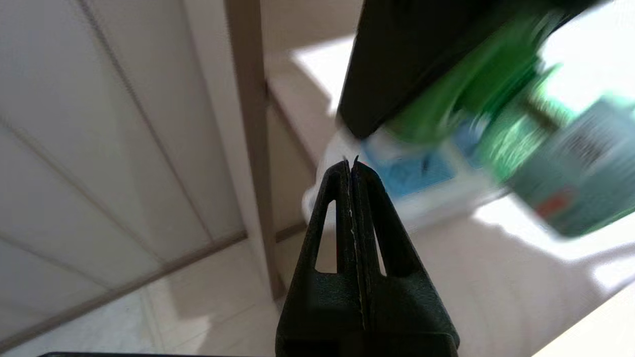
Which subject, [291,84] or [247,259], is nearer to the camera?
[291,84]

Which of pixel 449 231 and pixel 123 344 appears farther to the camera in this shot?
pixel 123 344

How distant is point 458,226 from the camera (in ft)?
0.663

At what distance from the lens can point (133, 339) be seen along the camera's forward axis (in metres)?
0.812

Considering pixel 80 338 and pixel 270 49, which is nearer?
pixel 270 49

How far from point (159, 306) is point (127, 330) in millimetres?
94

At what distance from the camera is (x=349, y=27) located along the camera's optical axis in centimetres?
26.9

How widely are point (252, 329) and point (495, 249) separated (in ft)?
2.618

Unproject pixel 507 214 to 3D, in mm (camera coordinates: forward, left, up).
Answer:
(214, -125, -24)

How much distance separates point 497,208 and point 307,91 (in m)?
0.149

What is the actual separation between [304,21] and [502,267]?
22.8 cm

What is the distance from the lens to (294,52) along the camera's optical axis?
0.238 metres

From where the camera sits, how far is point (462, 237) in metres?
0.199

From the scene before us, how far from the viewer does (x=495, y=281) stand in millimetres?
199

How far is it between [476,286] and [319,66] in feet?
0.589

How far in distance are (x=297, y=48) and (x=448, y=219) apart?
16.1 centimetres

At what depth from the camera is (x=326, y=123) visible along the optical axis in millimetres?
212

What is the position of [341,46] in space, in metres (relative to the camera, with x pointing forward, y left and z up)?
(0.252, -0.017, 0.101)

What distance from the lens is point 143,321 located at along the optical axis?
2.724 feet

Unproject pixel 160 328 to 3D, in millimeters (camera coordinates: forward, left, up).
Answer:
(826, 414, -393)

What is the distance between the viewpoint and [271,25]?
0.816ft
